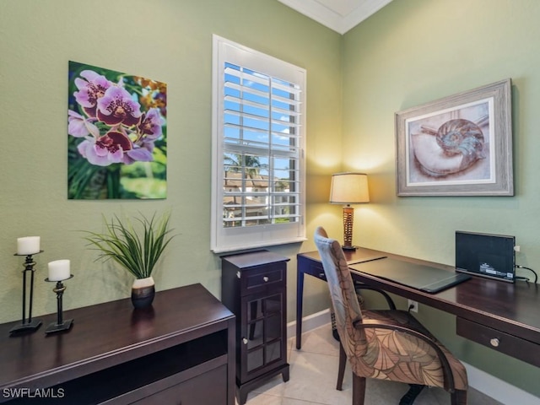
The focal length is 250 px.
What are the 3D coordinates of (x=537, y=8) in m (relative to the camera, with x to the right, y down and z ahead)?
(1.50, -1.09, 1.39)

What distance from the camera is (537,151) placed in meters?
1.39

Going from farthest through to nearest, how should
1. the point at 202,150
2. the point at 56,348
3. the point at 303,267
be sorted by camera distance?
1. the point at 303,267
2. the point at 202,150
3. the point at 56,348

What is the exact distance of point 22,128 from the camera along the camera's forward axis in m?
1.21

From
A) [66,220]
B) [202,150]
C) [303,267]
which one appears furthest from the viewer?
[303,267]

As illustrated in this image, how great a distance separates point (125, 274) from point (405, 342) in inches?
62.4

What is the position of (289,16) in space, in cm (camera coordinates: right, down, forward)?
(17, -161, 215)

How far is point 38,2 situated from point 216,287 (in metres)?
1.87

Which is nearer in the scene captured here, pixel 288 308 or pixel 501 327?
pixel 501 327

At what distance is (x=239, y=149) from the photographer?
187 cm

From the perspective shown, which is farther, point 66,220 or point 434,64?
point 434,64

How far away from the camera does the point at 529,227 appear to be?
1427 millimetres

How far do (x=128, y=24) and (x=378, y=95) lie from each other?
1.96 m

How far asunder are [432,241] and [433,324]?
2.01 feet

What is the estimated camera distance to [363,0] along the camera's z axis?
7.19 ft

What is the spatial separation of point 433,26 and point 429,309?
2111 millimetres

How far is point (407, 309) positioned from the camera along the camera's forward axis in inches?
79.9

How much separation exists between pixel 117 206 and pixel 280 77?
1576 millimetres

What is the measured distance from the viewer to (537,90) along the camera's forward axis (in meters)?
1.39

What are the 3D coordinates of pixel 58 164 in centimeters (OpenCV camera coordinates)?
(-110, -20, 129)

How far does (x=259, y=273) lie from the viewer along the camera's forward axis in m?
1.59

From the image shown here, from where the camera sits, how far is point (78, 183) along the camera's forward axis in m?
1.33

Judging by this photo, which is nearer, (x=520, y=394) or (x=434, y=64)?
(x=520, y=394)
